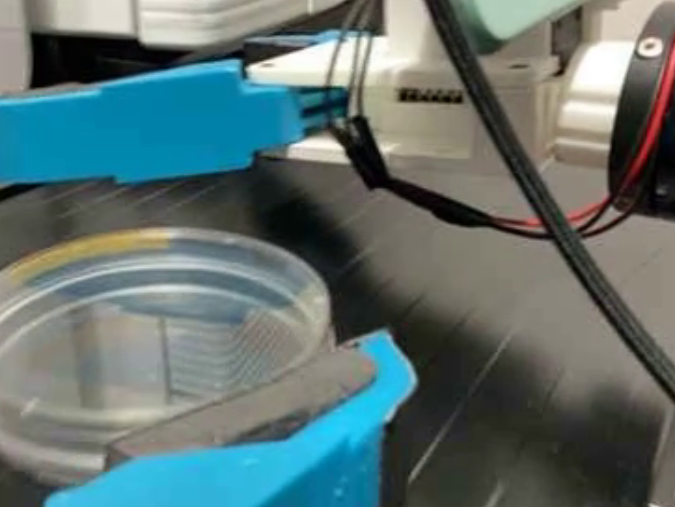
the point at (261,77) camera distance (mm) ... 273
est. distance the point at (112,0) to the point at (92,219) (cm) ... 13.9
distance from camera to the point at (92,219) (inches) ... 12.9
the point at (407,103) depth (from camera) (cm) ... 25.9
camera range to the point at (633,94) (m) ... 0.217
